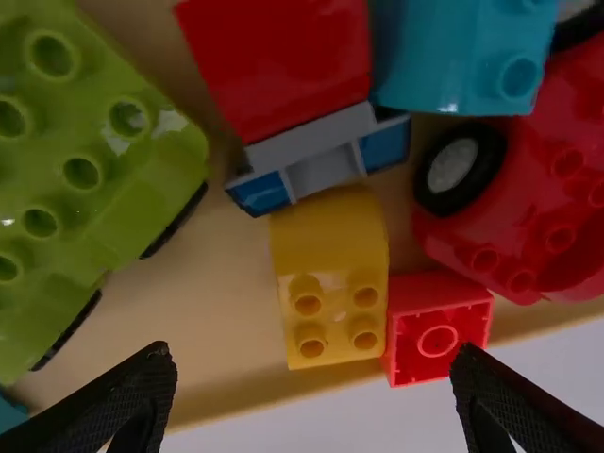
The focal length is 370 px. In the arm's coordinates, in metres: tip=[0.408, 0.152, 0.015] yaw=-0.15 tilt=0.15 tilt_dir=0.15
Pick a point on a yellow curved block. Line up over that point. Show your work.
Yellow curved block: at (331, 277)
Going straight down, the gripper lands at: (304, 327)
Offset right in the picture ~ 0.008 m
Offset up in the picture ~ 0.016 m
Picture right, in the arm's axes = (cos(yaw), sin(yaw)) = (cos(-0.15), sin(-0.15)) = (0.989, -0.149)
Picture up, in the arm's axes = (-sin(yaw), cos(yaw)) = (0.149, 0.989)
Move = offset right * picture right + offset up * picture up = 0.008 * (0.989, -0.149) + 0.016 * (0.149, 0.989) = (0.010, 0.015) m
Goal = tip + move = (0.408, 0.152) + (0.010, 0.015) = (0.418, 0.167) m
Length of the move = sqrt(0.010**2 + 0.015**2) = 0.018 m
Lined up before the move (within 0.02 m)? 0.018 < 0.02, so yes
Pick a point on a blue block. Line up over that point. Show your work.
Blue block: at (472, 58)
Going straight down, the gripper lands at: (304, 327)
Offset right in the picture ~ 0.034 m
Offset up in the picture ~ 0.072 m
Picture right, in the arm's axes = (cos(yaw), sin(yaw)) = (cos(-0.15), sin(-0.15)) = (0.989, -0.149)
Picture up, in the arm's axes = (-sin(yaw), cos(yaw)) = (0.149, 0.989)
Move = offset right * picture right + offset up * picture up = 0.034 * (0.989, -0.149) + 0.072 * (0.149, 0.989) = (0.044, 0.066) m
Goal = tip + move = (0.408, 0.152) + (0.044, 0.066) = (0.452, 0.218) m
Length of the move = sqrt(0.044**2 + 0.066**2) = 0.079 m
Lined up before the move (within 0.02 m)? 0.079 >= 0.02, so no
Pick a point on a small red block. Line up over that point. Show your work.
Small red block: at (438, 328)
Going straight down, the gripper lands at: (304, 327)
Offset right in the picture ~ 0.042 m
Offset up in the picture ~ -0.005 m
Picture right, in the arm's axes = (cos(yaw), sin(yaw)) = (cos(-0.15), sin(-0.15)) = (0.989, -0.149)
Picture up, in the arm's axes = (-sin(yaw), cos(yaw)) = (0.149, 0.989)
Move = offset right * picture right + offset up * picture up = 0.042 * (0.989, -0.149) + (-0.005) * (0.149, 0.989) = (0.041, -0.011) m
Goal = tip + move = (0.408, 0.152) + (0.041, -0.011) = (0.449, 0.141) m
Length of the move = sqrt(0.041**2 + (-0.011)**2) = 0.042 m
Lined up before the move (within 0.02 m)? 0.042 >= 0.02, so no
